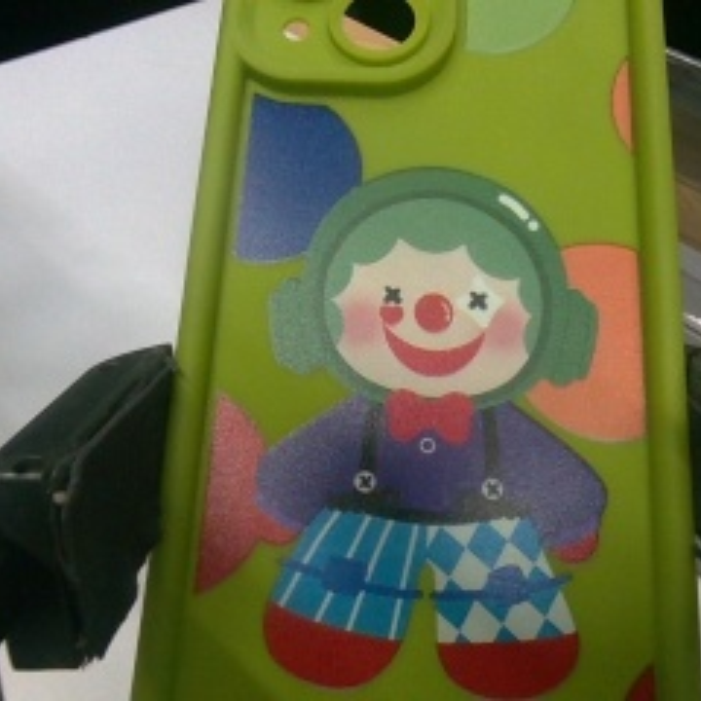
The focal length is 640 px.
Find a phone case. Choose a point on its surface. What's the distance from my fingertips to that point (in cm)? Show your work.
Where the fingertips would meet: pixel (405, 398), depth ≈ 11.2 cm
Phone case: pixel (427, 547), depth ≈ 7.9 cm
Forward = object depth − fingertip depth = 7.9 − 11.2 = -3.3 cm
Right of the fingertips ≈ 0.0 cm
Down from the fingertips ≈ 1.6 cm
Total distance = √(forward² + right² + down²) = √((-3.3)² + 0.0² + 1.6²) = 3.7 cm
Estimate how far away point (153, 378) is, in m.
0.083
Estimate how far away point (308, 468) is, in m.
0.083
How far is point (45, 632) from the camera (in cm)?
6.6
